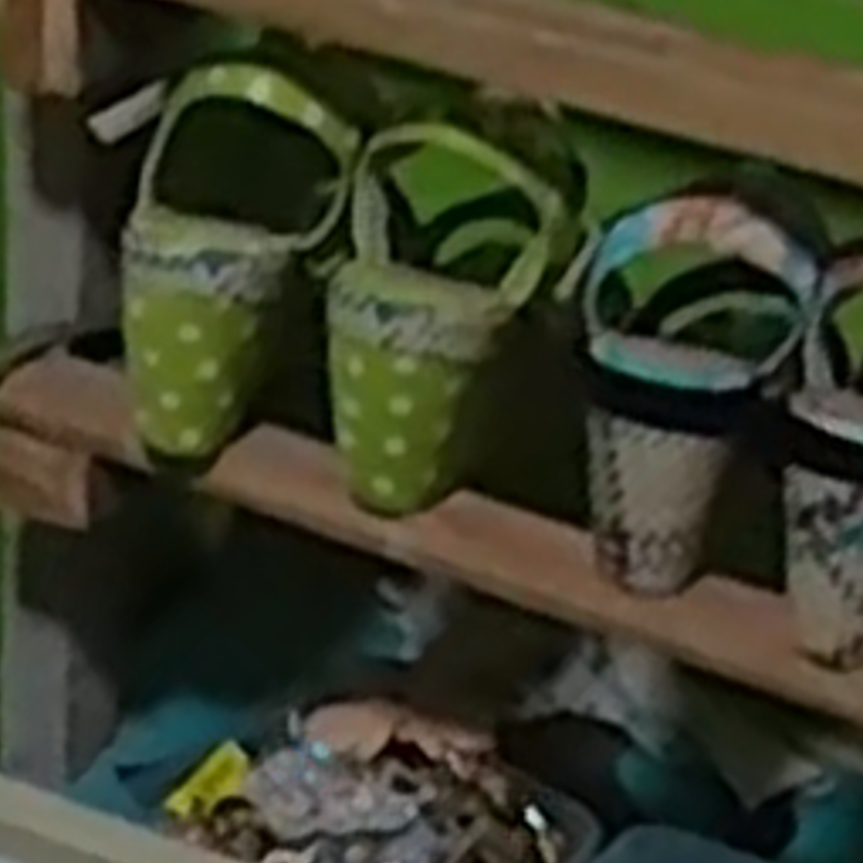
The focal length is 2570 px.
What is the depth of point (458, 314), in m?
0.886
